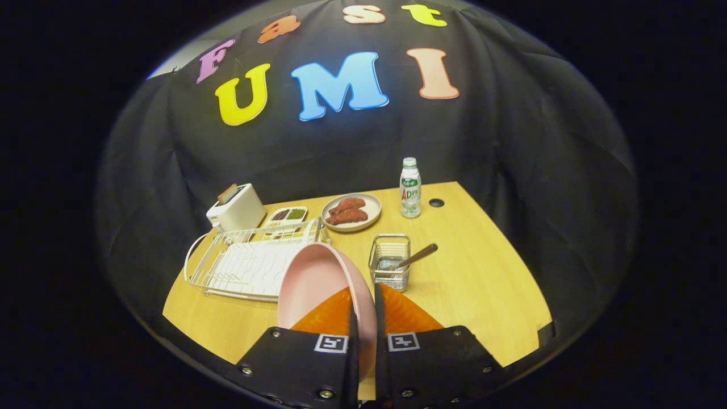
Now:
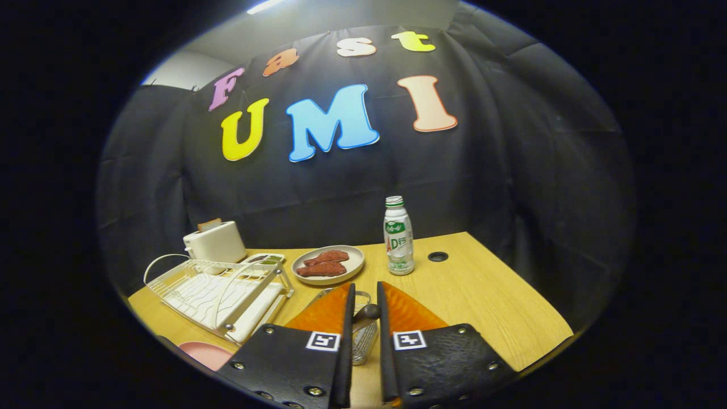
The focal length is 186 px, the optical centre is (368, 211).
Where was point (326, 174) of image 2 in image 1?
[337, 131]
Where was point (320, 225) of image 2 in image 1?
[333, 176]
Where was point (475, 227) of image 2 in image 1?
[464, 176]
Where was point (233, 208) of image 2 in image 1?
[242, 170]
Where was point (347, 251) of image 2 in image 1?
[363, 198]
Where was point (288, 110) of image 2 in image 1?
[293, 73]
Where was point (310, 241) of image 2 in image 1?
[324, 189]
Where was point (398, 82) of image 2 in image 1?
[408, 52]
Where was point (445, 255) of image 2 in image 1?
[442, 202]
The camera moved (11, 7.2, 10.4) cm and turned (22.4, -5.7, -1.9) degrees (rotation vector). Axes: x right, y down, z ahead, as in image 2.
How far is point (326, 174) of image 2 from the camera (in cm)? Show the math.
Match in image 1: (337, 131)
Lens distortion: too large to triangulate
Estimated depth ≈ 63.3 cm
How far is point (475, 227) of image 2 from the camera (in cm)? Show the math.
Match in image 1: (464, 176)
Lens distortion: too large to triangulate
Estimated depth ≈ 60.7 cm
